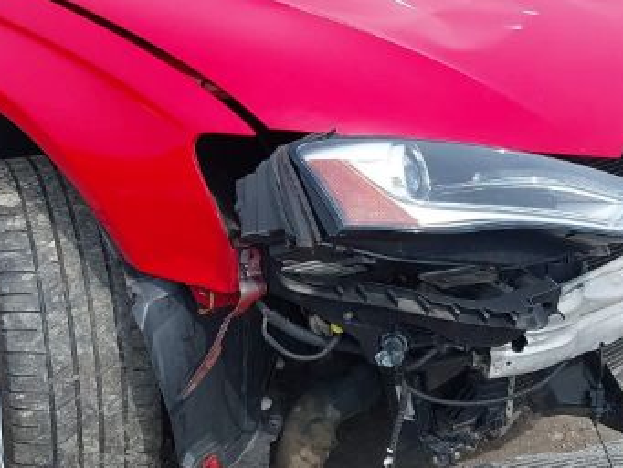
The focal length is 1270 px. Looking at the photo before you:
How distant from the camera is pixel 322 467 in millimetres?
2516

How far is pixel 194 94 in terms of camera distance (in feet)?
6.85

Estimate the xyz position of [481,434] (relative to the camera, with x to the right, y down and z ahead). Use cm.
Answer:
(31, 36, 239)

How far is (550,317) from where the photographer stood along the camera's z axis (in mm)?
2097

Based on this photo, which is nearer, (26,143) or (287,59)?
(287,59)

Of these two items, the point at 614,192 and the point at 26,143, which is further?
the point at 26,143

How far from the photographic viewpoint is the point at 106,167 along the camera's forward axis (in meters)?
2.17

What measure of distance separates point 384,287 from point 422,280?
0.20 ft

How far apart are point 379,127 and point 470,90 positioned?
0.58 feet

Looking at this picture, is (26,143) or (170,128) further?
(26,143)

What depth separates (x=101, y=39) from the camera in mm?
2180

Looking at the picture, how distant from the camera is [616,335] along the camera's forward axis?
2227mm

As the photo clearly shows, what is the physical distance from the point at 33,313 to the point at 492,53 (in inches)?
37.0

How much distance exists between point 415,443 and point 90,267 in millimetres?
679

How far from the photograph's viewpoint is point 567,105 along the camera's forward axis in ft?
7.19

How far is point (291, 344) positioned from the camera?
222 cm

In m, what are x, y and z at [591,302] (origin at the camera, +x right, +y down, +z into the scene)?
(0.46, 0.11, 2.17)

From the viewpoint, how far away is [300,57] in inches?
83.3

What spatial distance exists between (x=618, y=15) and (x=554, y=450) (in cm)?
105

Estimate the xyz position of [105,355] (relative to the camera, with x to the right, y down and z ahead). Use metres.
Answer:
(-0.38, 0.22, 2.33)

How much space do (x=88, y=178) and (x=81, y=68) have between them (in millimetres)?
193
